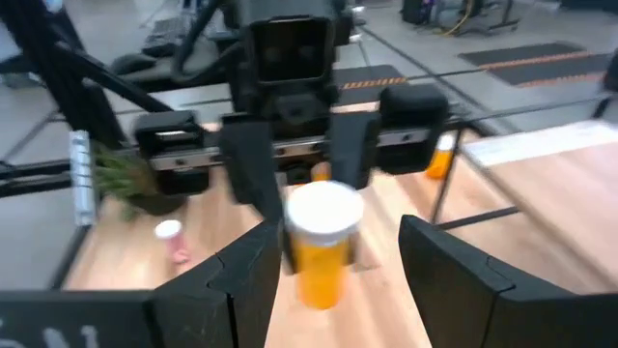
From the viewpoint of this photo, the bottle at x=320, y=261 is 11 cm away.
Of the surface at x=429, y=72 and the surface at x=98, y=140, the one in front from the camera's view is the surface at x=98, y=140.
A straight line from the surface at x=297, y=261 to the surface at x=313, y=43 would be 12 cm long.
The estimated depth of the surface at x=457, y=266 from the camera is 7 cm.
